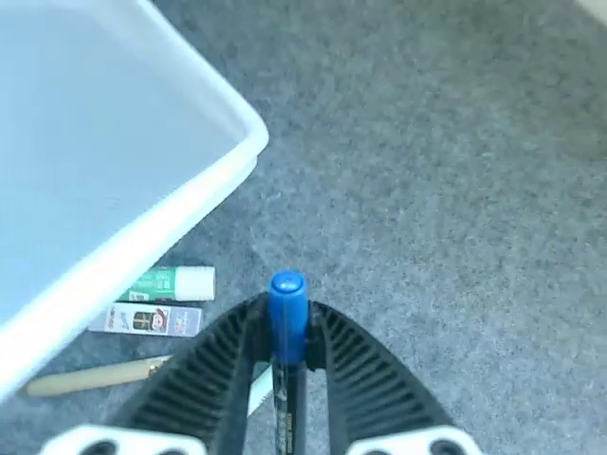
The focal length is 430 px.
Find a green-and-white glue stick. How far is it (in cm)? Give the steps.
Pixel: (161, 283)
Edge pixels: (166, 267), (166, 299)
Apparent size = 299 - 267 = 32 px
True size: about 1.8 cm
Distance = focal length * true size / apparent size = 430 * 1.8 / 32 = 24.2 cm
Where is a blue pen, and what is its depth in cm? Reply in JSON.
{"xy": [287, 302], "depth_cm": 11.4}
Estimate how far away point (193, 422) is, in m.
0.081
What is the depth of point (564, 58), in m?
0.341
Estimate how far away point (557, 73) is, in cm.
33.8
